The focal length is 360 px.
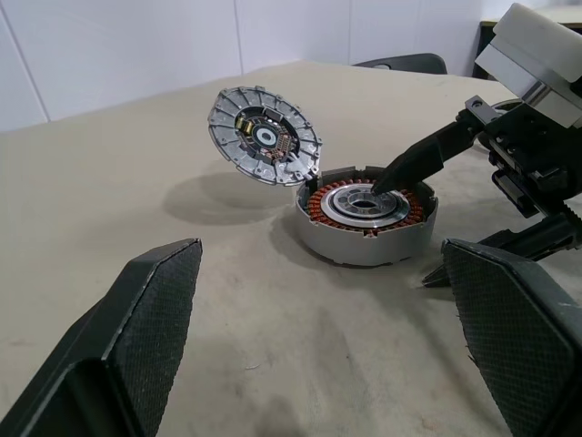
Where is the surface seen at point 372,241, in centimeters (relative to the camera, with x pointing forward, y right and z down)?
(21.0, 4.9, 1.3)

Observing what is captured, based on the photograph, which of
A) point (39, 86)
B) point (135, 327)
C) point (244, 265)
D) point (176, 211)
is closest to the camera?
point (135, 327)

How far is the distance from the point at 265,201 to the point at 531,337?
246 millimetres

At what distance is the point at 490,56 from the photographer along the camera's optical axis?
0.499 feet

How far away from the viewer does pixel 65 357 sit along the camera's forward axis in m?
0.057

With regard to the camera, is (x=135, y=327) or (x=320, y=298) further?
(x=320, y=298)

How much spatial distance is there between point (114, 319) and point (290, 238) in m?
0.195

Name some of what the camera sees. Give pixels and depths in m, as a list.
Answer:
- lid (263, 136): 0.269 m
- motor housing (368, 213): 0.230 m

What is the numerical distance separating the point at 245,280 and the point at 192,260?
12.5cm

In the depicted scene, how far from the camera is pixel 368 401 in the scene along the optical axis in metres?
0.150

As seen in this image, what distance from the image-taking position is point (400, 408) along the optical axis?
0.147m

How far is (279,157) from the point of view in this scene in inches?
10.45

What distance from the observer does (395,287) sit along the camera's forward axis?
206 mm

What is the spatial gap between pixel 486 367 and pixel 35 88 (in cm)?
69.3

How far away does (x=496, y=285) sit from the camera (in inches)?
3.00

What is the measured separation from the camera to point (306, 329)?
0.186 m

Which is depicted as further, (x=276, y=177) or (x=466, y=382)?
(x=276, y=177)

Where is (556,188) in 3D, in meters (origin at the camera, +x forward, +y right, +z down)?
(0.178, 0.137, -0.015)
